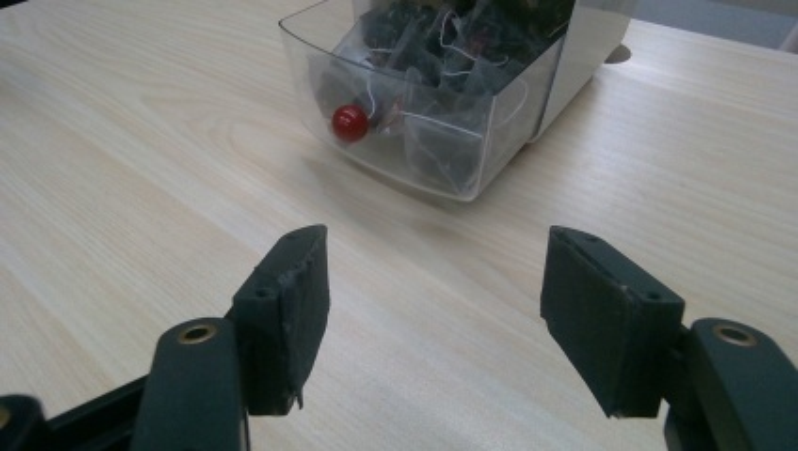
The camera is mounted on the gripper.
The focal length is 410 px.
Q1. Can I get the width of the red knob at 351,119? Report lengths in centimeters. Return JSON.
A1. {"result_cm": 1.6}

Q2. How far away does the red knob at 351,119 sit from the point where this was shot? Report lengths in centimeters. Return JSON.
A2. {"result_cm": 18.4}

